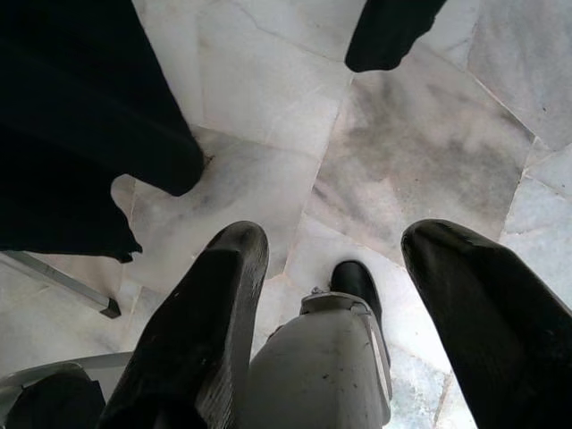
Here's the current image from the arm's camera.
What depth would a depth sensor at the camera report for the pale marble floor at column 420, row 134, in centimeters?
59.9 cm.
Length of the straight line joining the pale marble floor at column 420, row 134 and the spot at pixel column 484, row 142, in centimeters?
10.2 cm.
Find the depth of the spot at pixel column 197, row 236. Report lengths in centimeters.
65.0 cm.
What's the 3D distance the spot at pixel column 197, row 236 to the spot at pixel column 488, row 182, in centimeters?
50.1 cm.
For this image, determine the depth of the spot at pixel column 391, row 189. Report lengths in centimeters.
60.1 cm.
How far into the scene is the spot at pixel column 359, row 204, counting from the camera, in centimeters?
60.7 cm.
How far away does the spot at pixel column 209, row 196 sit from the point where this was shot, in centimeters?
65.1 cm.
